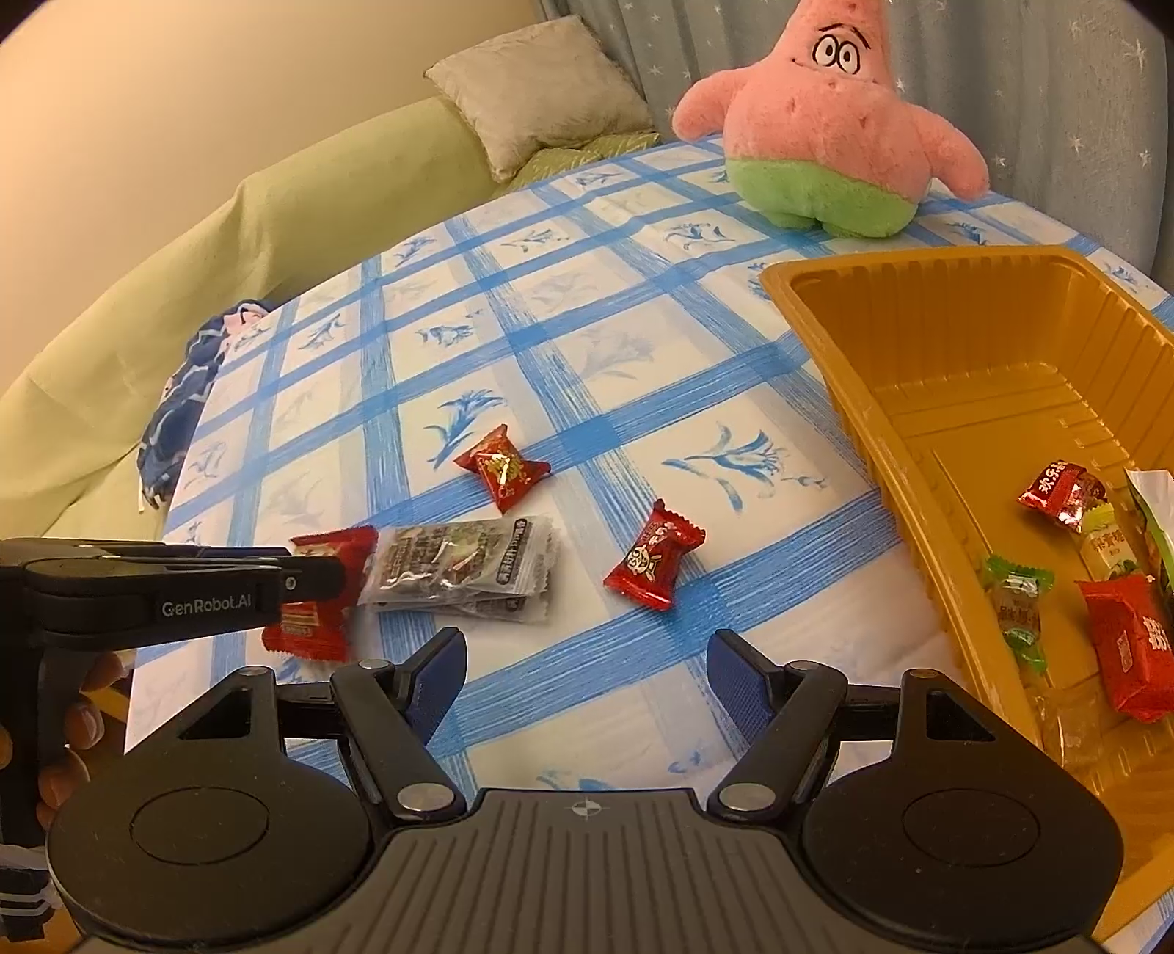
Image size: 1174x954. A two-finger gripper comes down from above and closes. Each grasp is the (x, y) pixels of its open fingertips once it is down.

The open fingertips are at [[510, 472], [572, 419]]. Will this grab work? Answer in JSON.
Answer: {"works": false, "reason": "finger_hits_object"}

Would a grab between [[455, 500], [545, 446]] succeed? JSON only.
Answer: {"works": true}

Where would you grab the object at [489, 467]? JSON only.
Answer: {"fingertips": [[460, 500], [536, 445]]}

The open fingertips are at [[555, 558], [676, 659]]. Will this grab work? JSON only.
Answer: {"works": false, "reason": "slips"}

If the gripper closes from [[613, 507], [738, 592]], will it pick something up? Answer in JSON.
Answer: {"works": true}

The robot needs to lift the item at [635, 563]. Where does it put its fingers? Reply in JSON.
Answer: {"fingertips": [[619, 522], [715, 603]]}

